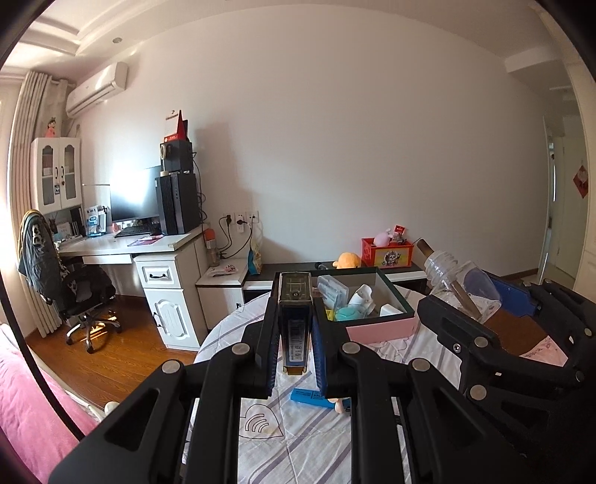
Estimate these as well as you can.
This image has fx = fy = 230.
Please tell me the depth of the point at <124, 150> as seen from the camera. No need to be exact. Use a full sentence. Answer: Along the camera's viewing axis, the point at <124, 150> is 141 centimeters out.
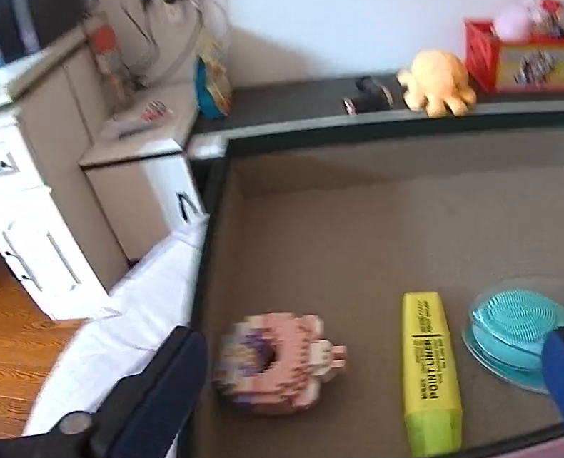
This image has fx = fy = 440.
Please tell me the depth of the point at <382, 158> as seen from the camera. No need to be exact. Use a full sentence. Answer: Along the camera's viewing axis, the point at <382, 158> is 31 centimeters out.
